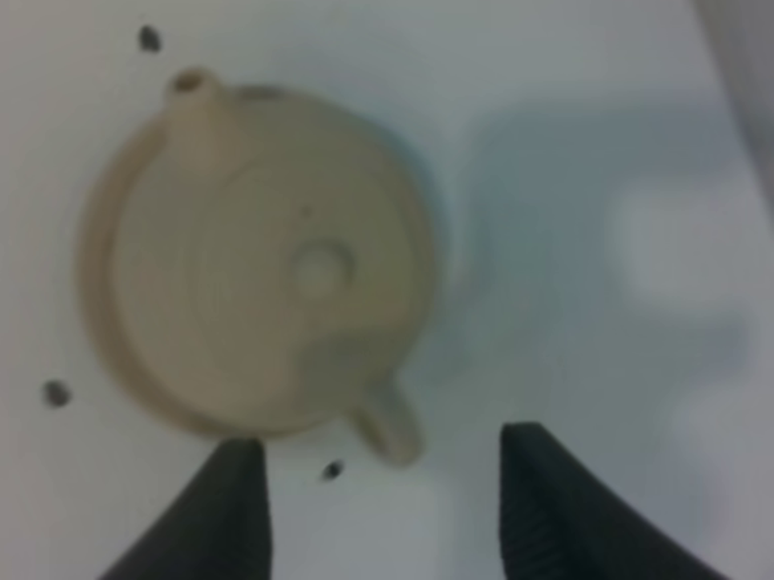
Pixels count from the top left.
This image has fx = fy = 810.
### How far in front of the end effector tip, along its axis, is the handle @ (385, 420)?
About 13.6 cm along the axis.

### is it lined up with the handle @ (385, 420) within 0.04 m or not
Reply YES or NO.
NO

